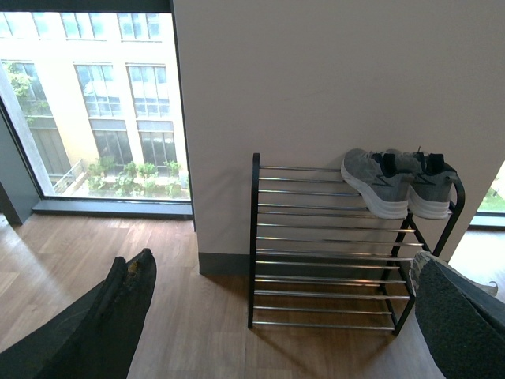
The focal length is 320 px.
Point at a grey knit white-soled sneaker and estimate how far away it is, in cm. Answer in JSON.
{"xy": [372, 173], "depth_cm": 70.6}
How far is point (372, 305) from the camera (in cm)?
101.8
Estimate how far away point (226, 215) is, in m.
0.938
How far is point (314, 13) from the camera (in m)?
0.636
